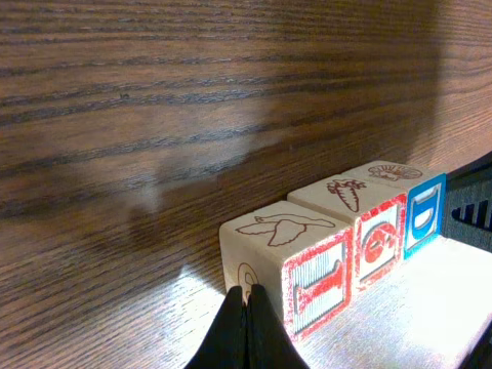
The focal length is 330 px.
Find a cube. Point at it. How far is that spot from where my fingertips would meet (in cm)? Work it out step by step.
Where the fingertips would meet: pixel (247, 302), depth ≈ 9.5 cm
Cube: pixel (284, 244), depth ≈ 9.4 cm
Ahead = object depth - fingertip depth = 9.4 - 9.5 = -0.1 cm
Right of the fingertips ≈ 1.1 cm
Down from the fingertips ≈ -1.7 cm
Distance = √(ahead² + right² + down²) = √((-0.1)² + 1.1² + (-1.7)²) = 2.0 cm
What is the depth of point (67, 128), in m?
0.08
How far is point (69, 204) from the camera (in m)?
0.08
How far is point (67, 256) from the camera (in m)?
0.08
